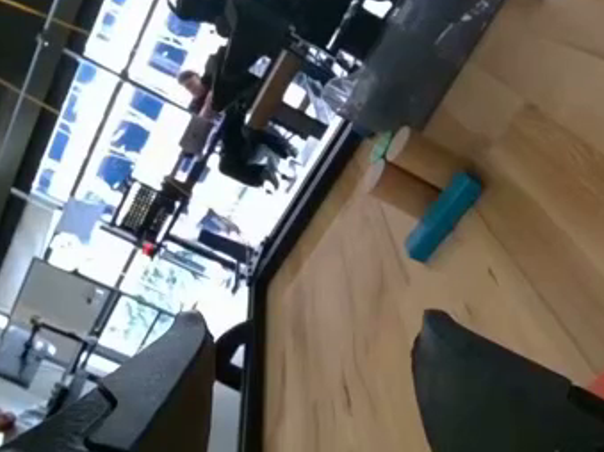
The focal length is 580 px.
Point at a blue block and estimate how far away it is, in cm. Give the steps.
Pixel: (457, 200)
Edges: (410, 257), (474, 178)
Size in pixels = √((474 − 410)² + (257 − 178)²) = 102 px
Actual size ≈ 7.0 cm
Distance from the camera = focal length × actual size / size in pixels = 580 × 7.0 / 102 = 39.8 cm
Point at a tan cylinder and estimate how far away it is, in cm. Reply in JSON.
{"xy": [398, 189], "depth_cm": 44.0}
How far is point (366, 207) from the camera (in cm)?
59.0
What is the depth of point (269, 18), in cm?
56.4
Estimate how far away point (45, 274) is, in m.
3.610
